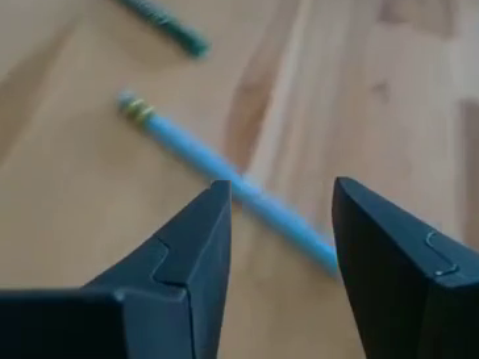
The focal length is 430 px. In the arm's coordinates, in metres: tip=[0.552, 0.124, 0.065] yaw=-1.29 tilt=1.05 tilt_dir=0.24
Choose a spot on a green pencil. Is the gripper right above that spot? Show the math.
Green pencil: at (151, 13)
Spot straight below the gripper: (255, 272)
Gap right in the picture ≈ -0.051 m
Gap up in the picture ≈ 0.127 m
Picture right, in the arm's axes = (cos(yaw), sin(yaw)) = (cos(-1.29), sin(-1.29)) = (0.277, -0.961)
Picture up, in the arm's axes = (-sin(yaw), cos(yaw)) = (0.961, 0.277)
Move = gap right · picture right + gap up · picture up = -0.051 · (0.277, -0.961) + 0.127 · (0.961, 0.277) = (0.108, 0.084) m
Goal = tip + move = (0.552, 0.124) + (0.108, 0.084) = (0.660, 0.208) m
Length of the move = √(0.108² + 0.084²) = 0.137 m
Lined up (within 0.02 m)? 0.137 ≥ 0.02, so no
